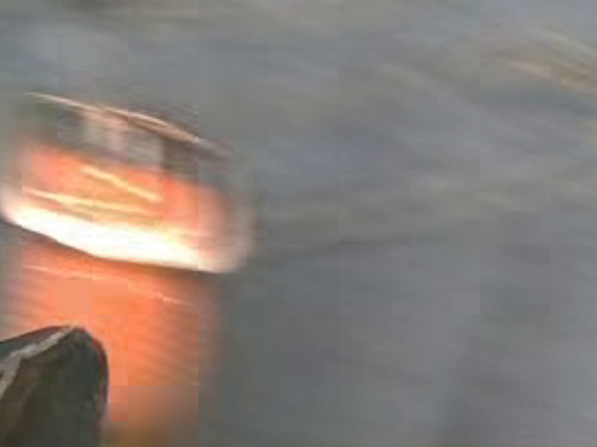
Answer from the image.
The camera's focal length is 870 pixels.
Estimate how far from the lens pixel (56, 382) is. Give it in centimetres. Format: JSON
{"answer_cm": 8.6}
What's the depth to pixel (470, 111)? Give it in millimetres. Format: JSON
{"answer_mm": 226}
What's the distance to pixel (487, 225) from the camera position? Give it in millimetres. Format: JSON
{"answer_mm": 207}
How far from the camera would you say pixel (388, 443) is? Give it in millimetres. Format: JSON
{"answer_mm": 183}
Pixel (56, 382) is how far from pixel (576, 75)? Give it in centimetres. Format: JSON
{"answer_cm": 18.5}
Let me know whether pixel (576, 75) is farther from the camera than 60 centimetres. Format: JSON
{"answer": false}
